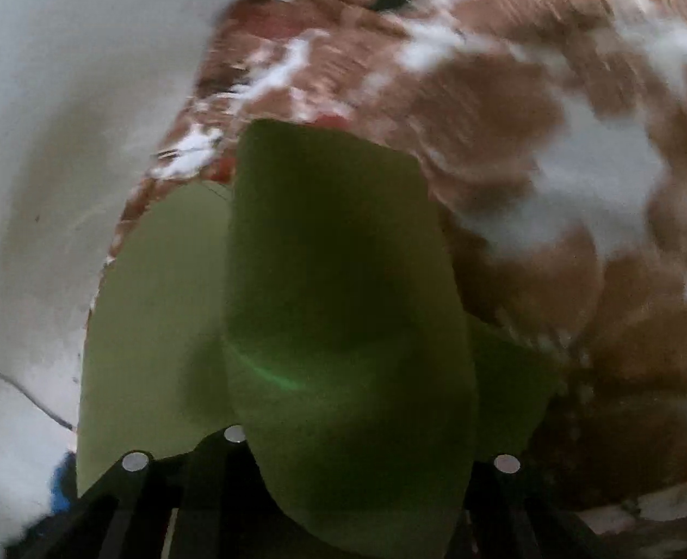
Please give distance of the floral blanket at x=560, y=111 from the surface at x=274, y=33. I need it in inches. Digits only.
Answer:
20.4
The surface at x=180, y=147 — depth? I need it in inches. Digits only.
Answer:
18.9
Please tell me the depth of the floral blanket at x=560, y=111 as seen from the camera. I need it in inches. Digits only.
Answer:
5.9
